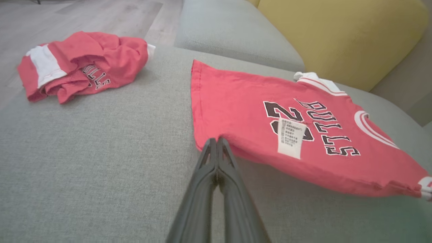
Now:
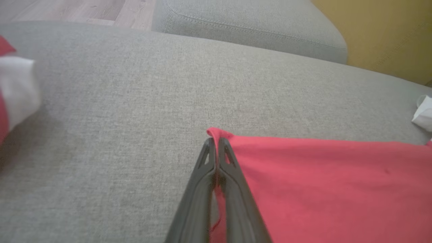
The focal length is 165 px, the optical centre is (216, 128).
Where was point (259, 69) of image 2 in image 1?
[230, 65]
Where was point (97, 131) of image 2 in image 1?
[164, 74]
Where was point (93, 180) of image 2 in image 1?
[166, 84]
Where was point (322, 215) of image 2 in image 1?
[242, 104]
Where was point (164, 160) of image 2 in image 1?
[188, 83]
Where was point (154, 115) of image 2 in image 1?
[184, 73]
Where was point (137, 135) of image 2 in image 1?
[178, 77]
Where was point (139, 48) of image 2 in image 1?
[175, 52]
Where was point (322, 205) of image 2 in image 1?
[243, 102]
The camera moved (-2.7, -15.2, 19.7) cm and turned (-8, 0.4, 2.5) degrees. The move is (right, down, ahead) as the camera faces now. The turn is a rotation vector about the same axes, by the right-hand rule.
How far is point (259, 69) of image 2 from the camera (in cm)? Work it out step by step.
Same point in image 1: (230, 65)
Lens distortion: small
With the camera's turn undone = (230, 65) rotated by (8, -0.4, -2.5) degrees = (226, 36)
Parallax in x = 226 - 259 = -33 px
Pixels from centre = 226 - 216 = 10 px
Depth = (focal length × move right - pixels from centre × move ahead) / parallax = (165 × (-2.7) - 10 × 19.7) / (-33) = (-445.5 - 197) / (-33) = -642.5 / (-33) = 19.5 cm
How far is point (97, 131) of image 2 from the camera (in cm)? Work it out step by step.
Same point in image 1: (164, 74)
Lens distortion: small
With the camera's turn undone = (164, 74) rotated by (8, -0.4, -2.5) degrees = (157, 49)
Parallax in y = 49 - 131 = -82 px
Pixels from centre = 49 - 128 = -79 px
Depth = (focal length × move down - pixels from centre × move ahead) / parallax = (165 × (-15.2) - (-79) × 19.7) / (-82) = (-2508 - (-1556.3)) / (-82) = -951.7 / (-82) = 11.6 cm
